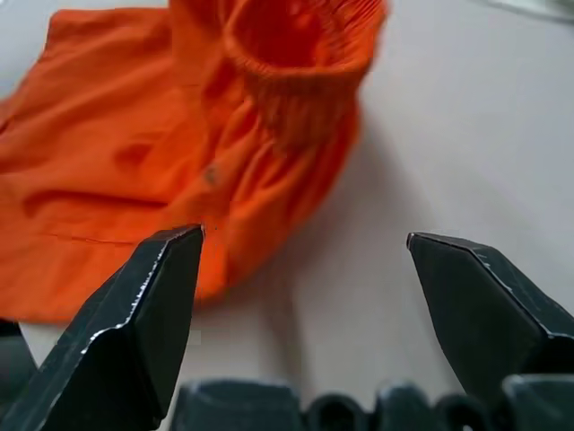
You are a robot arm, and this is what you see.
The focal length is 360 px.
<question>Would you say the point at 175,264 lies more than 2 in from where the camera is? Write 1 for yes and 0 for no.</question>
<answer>1</answer>
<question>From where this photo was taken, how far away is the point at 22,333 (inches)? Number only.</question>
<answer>6.2</answer>
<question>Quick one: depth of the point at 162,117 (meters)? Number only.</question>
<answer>0.234</answer>
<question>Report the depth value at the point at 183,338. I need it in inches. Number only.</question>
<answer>3.1</answer>
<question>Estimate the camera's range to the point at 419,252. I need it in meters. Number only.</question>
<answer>0.100</answer>
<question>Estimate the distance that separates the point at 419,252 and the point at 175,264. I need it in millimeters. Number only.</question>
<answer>65</answer>
